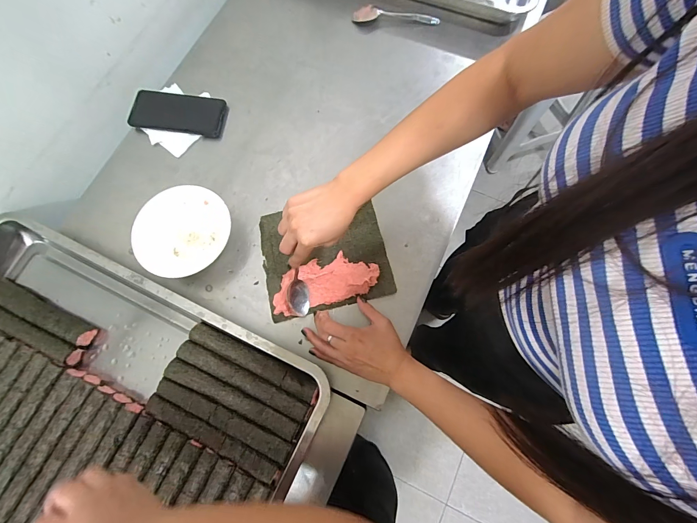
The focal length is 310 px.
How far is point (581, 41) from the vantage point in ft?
0.83

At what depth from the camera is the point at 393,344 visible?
0.43 metres

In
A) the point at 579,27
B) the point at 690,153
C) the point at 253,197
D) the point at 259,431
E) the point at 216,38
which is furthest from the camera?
the point at 216,38

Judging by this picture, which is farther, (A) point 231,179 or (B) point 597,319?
(A) point 231,179

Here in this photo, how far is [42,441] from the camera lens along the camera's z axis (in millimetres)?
419

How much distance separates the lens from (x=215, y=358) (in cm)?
44.2

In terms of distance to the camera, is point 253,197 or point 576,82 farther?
point 253,197

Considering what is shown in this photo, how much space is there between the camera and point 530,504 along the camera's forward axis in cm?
28.9

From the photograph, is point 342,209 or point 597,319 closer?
point 597,319

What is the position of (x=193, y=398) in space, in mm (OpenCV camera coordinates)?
(-215, 190, 432)

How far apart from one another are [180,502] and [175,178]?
19.10 inches

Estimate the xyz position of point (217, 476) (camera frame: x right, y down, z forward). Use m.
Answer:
(-0.169, 0.279, 0.404)

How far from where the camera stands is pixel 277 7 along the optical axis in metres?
0.65

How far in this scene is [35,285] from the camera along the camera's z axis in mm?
511

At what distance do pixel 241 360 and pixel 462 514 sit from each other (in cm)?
111.5

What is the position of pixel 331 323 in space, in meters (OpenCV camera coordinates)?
(-0.023, 0.084, 0.421)

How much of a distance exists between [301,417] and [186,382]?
16.9cm

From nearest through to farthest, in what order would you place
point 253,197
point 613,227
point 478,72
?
point 613,227 → point 478,72 → point 253,197

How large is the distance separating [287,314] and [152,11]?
615 mm

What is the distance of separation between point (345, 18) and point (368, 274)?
54.9cm

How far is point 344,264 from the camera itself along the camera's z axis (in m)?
0.48

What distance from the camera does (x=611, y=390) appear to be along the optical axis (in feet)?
0.50

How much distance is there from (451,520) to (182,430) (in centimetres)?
109.0
